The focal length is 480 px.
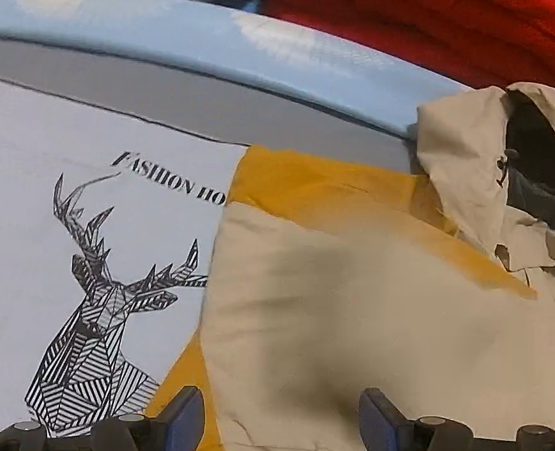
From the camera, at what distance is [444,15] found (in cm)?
56.0

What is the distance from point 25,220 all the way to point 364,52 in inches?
17.54

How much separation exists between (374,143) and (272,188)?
18.8 centimetres

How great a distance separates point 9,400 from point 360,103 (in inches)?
17.79

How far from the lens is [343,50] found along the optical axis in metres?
0.566

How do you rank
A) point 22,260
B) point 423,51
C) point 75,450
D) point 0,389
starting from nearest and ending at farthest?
point 75,450, point 0,389, point 22,260, point 423,51

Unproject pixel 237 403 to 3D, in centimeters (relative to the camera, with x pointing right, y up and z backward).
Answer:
(-2.2, -9.7, -24.7)

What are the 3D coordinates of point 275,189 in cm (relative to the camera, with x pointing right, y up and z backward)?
(-0.2, 2.7, -35.8)

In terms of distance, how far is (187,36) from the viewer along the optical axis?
0.520 meters

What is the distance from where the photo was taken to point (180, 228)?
0.350m

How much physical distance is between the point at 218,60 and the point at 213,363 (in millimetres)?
365

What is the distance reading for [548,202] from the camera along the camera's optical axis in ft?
1.442

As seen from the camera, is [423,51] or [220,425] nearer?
[220,425]

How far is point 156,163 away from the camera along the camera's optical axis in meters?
0.391

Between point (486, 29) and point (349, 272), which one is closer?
point (349, 272)

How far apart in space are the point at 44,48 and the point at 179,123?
0.221m

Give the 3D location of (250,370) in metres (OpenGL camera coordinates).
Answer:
(-0.016, -0.082, -0.262)

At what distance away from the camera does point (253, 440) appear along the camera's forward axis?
23.3 cm

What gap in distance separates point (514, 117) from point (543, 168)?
3.61 inches

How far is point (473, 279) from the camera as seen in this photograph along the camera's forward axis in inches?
13.37

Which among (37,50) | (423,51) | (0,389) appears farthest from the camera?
(423,51)

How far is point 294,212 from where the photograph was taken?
34.8cm
